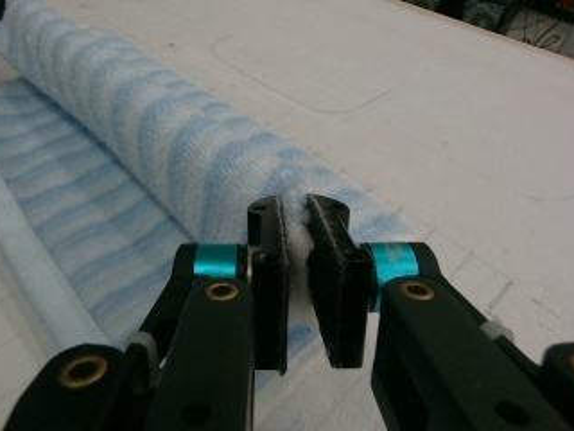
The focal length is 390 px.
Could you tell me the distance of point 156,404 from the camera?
4.5cm

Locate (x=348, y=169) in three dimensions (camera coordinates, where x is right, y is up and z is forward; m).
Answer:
(0.035, 0.026, 0.226)

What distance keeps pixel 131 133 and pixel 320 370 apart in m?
0.129

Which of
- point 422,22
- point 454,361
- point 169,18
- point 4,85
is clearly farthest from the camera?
point 422,22

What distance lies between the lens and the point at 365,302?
0.079 metres

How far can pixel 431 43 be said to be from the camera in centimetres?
35.9

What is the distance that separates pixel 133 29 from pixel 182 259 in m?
0.326

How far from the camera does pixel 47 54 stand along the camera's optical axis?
0.657ft

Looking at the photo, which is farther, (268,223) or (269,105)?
(269,105)

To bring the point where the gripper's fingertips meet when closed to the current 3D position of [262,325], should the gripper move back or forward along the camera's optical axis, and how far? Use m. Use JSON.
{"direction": "back", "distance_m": 0.034}

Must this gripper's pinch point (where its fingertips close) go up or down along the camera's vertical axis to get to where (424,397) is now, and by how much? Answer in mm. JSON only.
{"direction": "down", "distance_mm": 19}

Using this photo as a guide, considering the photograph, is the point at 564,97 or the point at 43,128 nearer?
the point at 43,128

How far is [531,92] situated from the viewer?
310 mm

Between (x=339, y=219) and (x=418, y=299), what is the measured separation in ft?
0.103

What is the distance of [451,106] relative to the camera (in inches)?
11.22

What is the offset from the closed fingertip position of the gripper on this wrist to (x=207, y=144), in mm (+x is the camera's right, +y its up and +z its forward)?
(-31, 35, 41)

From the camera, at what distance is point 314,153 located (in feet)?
0.764

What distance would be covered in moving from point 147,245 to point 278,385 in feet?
0.278

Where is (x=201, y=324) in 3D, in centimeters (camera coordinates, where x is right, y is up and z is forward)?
(-1.3, -1.7, 5.9)

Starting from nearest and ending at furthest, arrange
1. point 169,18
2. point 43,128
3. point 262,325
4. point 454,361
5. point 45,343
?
1. point 454,361
2. point 262,325
3. point 45,343
4. point 43,128
5. point 169,18

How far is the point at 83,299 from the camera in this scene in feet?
0.501

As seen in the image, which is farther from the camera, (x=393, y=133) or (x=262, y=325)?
(x=393, y=133)

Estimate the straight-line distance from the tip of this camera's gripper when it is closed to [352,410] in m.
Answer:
0.069

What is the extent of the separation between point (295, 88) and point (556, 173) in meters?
0.172

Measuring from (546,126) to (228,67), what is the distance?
0.228 m

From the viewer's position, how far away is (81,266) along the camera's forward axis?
0.537 feet

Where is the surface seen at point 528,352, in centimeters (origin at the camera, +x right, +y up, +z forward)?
(9.3, -5.3, 15.9)
